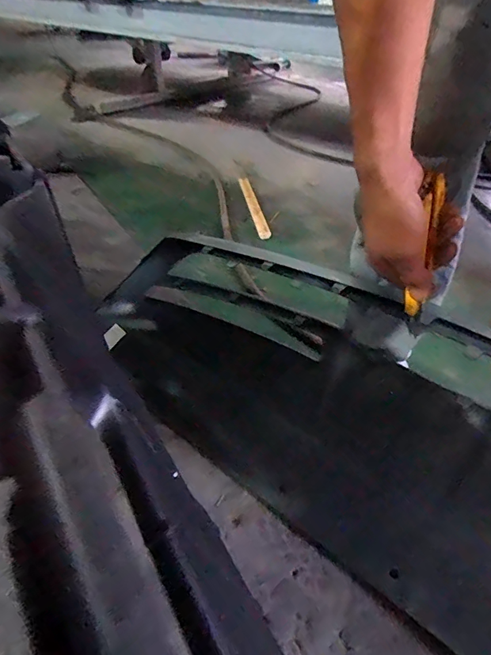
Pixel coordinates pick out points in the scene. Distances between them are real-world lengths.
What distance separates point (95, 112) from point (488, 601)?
2661mm

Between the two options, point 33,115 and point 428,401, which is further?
point 33,115

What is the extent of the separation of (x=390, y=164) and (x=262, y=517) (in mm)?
461

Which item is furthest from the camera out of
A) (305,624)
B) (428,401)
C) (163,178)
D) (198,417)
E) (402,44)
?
(163,178)

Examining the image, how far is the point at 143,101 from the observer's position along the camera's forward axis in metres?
2.335

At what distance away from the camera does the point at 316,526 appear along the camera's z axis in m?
0.547

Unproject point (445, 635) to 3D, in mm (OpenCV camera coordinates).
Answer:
(215, 329, 450)

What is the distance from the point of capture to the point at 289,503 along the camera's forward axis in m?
0.572

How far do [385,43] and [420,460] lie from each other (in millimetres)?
453

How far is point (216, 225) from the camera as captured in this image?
4.055 ft

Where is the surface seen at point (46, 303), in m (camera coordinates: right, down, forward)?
(-0.314, -0.039, 0.667)

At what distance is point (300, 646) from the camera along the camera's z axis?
1.521ft

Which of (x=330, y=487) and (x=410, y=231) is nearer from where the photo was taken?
(x=410, y=231)

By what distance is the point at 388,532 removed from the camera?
50.8 cm

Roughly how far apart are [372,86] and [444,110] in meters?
0.131

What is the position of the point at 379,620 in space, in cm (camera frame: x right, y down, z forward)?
(14.9, 32.5, 46.8)

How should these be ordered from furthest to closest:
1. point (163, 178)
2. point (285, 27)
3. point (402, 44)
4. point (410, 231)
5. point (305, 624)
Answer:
1. point (163, 178)
2. point (285, 27)
3. point (305, 624)
4. point (410, 231)
5. point (402, 44)

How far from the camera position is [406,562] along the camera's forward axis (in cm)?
48.4

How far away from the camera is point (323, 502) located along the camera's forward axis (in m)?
0.559

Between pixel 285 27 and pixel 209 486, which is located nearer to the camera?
pixel 209 486

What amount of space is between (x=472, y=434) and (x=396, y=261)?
0.263 m

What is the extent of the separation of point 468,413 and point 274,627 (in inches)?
13.21

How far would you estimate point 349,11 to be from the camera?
285 millimetres
